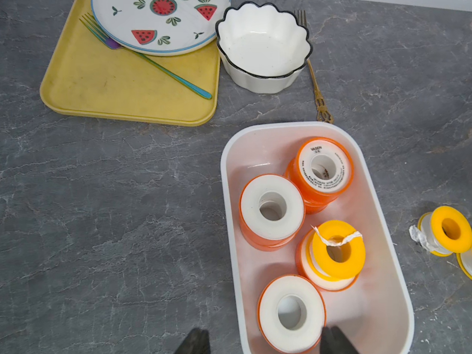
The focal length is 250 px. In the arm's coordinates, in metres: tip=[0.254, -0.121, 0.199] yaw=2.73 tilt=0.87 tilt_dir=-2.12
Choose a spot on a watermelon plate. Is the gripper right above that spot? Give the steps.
Watermelon plate: at (187, 22)
Where the gripper would land: (240, 320)
Gap right in the image ~ -0.093 m
Gap up in the image ~ 0.395 m
Image right, in the arm's axes = (cos(yaw), sin(yaw)) = (cos(2.73), sin(2.73)) = (-0.916, 0.400)
Image up, in the arm's axes = (-sin(yaw), cos(yaw)) = (-0.400, -0.916)
Move = gap right * image right + gap up * image up = -0.093 * (-0.916, 0.400) + 0.395 * (-0.400, -0.916) = (-0.073, -0.399) m
Goal = tip + move = (0.254, -0.121) + (-0.073, -0.399) = (0.181, -0.520) m
Distance to move = sqrt((-0.073)**2 + (-0.399)**2) = 0.406 m
Lined up (within 0.02 m)? 0.406 >= 0.02, so no
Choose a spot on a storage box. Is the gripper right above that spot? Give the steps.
Storage box: at (370, 310)
Where the gripper would land: (240, 320)
Gap right in the image ~ 0.151 m
Gap up in the image ~ 0.005 m
Image right, in the arm's axes = (cos(yaw), sin(yaw)) = (cos(2.73), sin(2.73)) = (-0.916, 0.400)
Image up, in the arm's axes = (-sin(yaw), cos(yaw)) = (-0.400, -0.916)
Move = gap right * image right + gap up * image up = 0.151 * (-0.916, 0.400) + 0.005 * (-0.400, -0.916) = (-0.140, 0.056) m
Goal = tip + move = (0.254, -0.121) + (-0.140, 0.056) = (0.114, -0.065) m
Distance to move = sqrt((-0.140)**2 + 0.056**2) = 0.151 m
Lined up (within 0.02 m)? 0.151 >= 0.02, so no
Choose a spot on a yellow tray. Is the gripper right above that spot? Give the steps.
Yellow tray: at (125, 84)
Where the gripper would land: (240, 320)
Gap right in the image ~ -0.166 m
Gap up in the image ~ 0.278 m
Image right, in the arm's axes = (cos(yaw), sin(yaw)) = (cos(2.73), sin(2.73)) = (-0.916, 0.400)
Image up, in the arm's axes = (-sin(yaw), cos(yaw)) = (-0.400, -0.916)
Move = gap right * image right + gap up * image up = -0.166 * (-0.916, 0.400) + 0.278 * (-0.400, -0.916) = (0.041, -0.321) m
Goal = tip + move = (0.254, -0.121) + (0.041, -0.321) = (0.295, -0.442) m
Distance to move = sqrt(0.041**2 + (-0.321)**2) = 0.324 m
Lined up (within 0.02 m)? 0.324 >= 0.02, so no
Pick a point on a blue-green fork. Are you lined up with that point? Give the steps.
Blue-green fork: at (163, 70)
Where the gripper would land: (240, 320)
Gap right in the image ~ -0.117 m
Gap up in the image ~ 0.307 m
Image right, in the arm's axes = (cos(yaw), sin(yaw)) = (cos(2.73), sin(2.73)) = (-0.916, 0.400)
Image up, in the arm's axes = (-sin(yaw), cos(yaw)) = (-0.400, -0.916)
Move = gap right * image right + gap up * image up = -0.117 * (-0.916, 0.400) + 0.307 * (-0.400, -0.916) = (-0.016, -0.328) m
Goal = tip + move = (0.254, -0.121) + (-0.016, -0.328) = (0.238, -0.449) m
Distance to move = sqrt((-0.016)**2 + (-0.328)**2) = 0.328 m
Lined up (within 0.02 m)? 0.328 >= 0.02, so no
